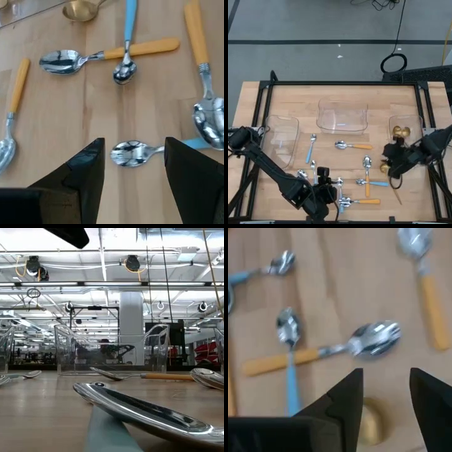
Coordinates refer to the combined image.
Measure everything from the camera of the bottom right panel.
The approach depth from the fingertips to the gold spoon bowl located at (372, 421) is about 2.8 in.
